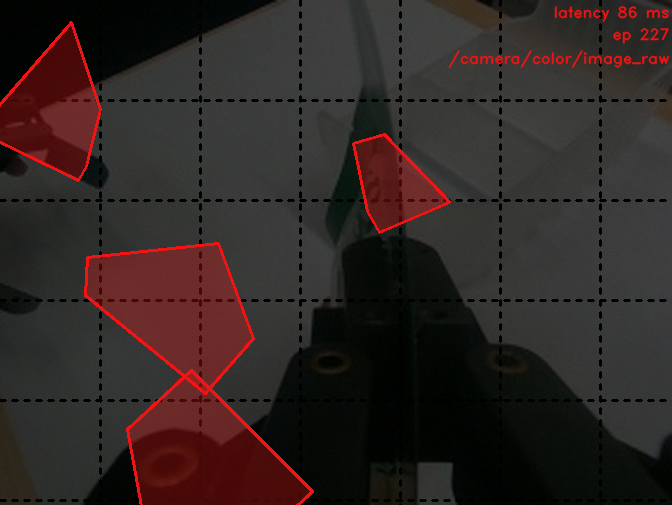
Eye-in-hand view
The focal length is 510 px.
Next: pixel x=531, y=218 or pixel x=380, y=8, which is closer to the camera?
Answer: pixel x=531, y=218
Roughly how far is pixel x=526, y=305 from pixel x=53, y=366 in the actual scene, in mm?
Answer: approximately 302 millimeters
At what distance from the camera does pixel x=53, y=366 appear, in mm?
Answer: approximately 324 millimeters
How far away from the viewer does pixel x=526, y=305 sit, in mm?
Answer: approximately 322 millimeters
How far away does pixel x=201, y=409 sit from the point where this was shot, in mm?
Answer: approximately 301 millimeters
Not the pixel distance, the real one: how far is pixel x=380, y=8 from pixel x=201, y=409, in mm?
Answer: approximately 445 millimeters
